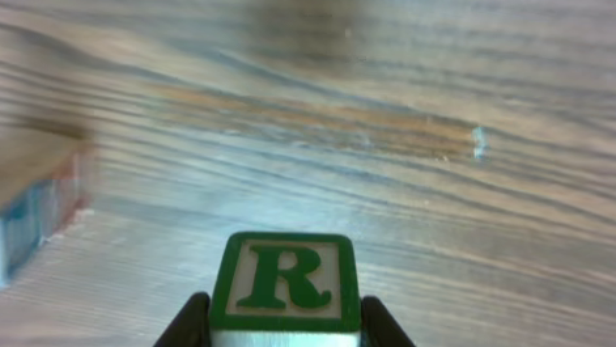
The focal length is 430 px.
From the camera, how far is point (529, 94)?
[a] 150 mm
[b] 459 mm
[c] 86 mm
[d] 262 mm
[a]

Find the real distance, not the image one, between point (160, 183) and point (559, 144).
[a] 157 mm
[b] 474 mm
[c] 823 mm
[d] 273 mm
[a]

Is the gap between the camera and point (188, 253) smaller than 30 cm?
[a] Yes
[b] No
[a]

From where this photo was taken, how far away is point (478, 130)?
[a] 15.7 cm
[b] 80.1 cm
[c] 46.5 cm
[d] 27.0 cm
[a]

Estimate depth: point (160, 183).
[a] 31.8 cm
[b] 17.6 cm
[b]

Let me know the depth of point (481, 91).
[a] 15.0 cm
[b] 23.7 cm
[a]

